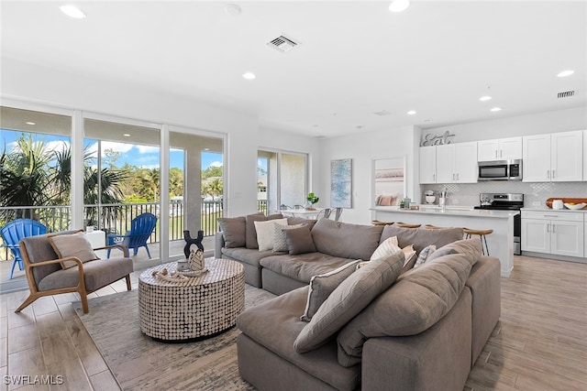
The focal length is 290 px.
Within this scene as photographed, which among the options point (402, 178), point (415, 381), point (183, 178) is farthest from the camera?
point (402, 178)

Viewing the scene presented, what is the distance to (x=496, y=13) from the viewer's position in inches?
99.9

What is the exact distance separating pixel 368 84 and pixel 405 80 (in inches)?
20.2

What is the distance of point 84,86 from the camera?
13.2ft

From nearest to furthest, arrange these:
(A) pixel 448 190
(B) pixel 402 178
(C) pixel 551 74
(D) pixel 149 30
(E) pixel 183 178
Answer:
(D) pixel 149 30 → (C) pixel 551 74 → (E) pixel 183 178 → (A) pixel 448 190 → (B) pixel 402 178

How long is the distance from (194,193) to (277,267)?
8.80ft

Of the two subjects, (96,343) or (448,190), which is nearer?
(96,343)

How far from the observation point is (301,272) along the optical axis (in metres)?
3.04

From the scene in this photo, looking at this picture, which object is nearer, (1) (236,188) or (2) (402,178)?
(1) (236,188)

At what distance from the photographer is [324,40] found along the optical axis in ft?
9.86

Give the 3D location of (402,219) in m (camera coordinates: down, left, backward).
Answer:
(0.43, -1.94, -5.21)

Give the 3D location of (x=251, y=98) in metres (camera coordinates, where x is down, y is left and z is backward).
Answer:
(-1.63, 0.70, -4.91)

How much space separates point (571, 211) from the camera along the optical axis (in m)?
4.96

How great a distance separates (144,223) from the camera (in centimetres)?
460

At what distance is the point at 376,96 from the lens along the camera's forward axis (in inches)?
189

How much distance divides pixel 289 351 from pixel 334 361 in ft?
0.82

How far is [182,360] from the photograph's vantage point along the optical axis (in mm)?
2096

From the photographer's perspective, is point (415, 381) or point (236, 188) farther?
point (236, 188)

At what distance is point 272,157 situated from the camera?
7.54 meters

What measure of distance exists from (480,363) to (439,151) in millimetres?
5462

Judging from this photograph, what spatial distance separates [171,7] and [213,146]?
10.3 feet

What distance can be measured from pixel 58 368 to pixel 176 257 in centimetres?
307

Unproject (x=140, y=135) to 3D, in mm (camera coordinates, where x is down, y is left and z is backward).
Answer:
(-972, 2452, -4695)
